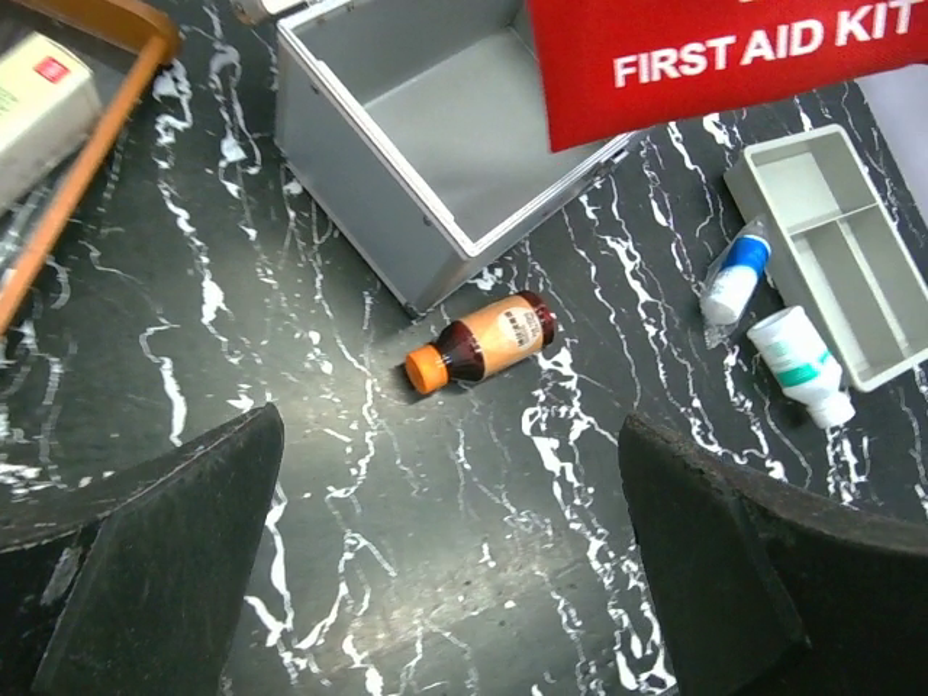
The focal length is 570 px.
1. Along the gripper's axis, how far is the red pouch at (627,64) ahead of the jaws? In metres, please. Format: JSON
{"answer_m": 0.184}
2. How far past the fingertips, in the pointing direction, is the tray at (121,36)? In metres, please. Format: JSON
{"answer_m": 0.311}
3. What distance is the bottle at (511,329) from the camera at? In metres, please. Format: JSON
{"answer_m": 0.371}
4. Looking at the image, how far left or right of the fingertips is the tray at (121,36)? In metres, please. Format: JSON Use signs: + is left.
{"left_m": 0.218}
